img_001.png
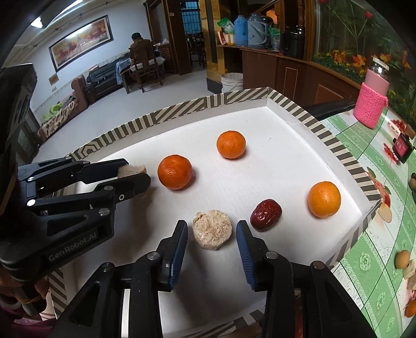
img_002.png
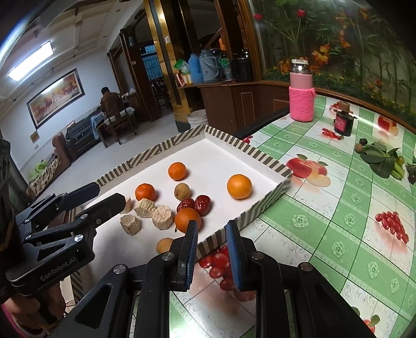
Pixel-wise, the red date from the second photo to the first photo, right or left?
Right.

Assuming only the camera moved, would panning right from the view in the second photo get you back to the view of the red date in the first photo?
No.

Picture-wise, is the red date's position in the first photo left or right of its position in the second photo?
Right.

